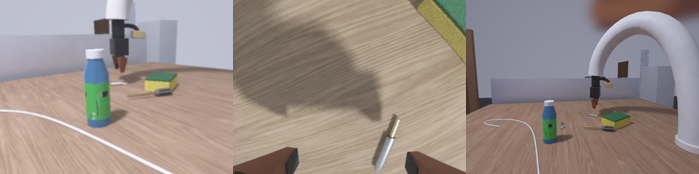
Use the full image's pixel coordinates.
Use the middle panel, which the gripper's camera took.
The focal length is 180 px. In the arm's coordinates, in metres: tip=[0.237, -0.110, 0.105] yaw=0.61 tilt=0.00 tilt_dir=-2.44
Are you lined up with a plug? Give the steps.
Plug: at (386, 147)
Where the gripper would land: (352, 134)
Error right in the image ≈ 0.029 m
Error up in the image ≈ -0.008 m
Image right, in the arm's axes = (cos(yaw), sin(yaw)) = (cos(0.61), sin(0.61)) = (0.820, 0.573)
Image up, in the arm's axes = (-sin(yaw), cos(yaw)) = (-0.573, 0.820)
Move = error right × image right + error up × image up = 0.029 × (0.820, 0.573) + (-0.008) × (-0.573, 0.820) = (0.028, 0.010) m
Goal = tip + move = (0.237, -0.110) + (0.028, 0.010) = (0.265, -0.100) m
Length of the move = √(0.028² + 0.010²) = 0.030 m
Lined up (within 0.02 m)? 0.030 ≥ 0.02, so no
